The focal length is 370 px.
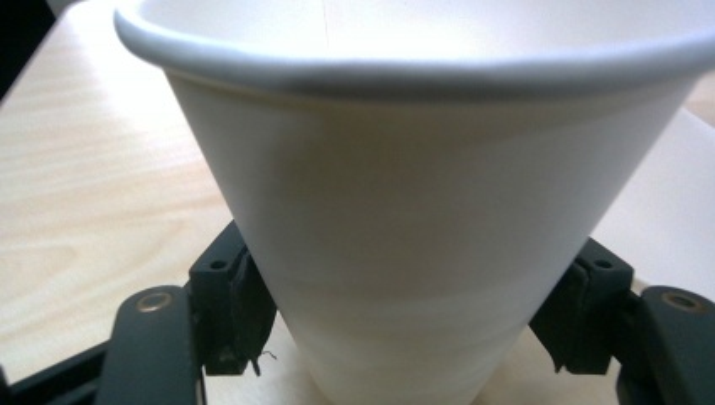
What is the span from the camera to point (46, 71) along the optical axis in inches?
11.64

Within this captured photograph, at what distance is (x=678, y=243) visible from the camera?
139 millimetres

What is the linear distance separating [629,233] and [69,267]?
8.74 inches

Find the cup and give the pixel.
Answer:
(422, 210)

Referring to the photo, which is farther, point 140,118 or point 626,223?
point 140,118

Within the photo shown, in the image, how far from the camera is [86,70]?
29.6 centimetres

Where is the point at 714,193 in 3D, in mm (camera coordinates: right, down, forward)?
(154, -4, 155)

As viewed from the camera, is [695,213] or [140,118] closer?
[695,213]

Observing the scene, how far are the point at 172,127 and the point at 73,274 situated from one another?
4.28 inches

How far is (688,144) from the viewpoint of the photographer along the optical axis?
185 mm

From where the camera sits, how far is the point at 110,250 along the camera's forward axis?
0.15 m

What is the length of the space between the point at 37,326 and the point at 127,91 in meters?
0.19

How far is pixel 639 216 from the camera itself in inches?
5.88

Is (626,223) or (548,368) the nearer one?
(548,368)

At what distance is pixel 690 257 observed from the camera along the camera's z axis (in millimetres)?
134

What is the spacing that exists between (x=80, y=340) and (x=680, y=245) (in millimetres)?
214

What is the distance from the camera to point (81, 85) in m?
0.27

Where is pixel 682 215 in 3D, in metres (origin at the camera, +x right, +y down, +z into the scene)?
(0.134, 0.005, 0.149)
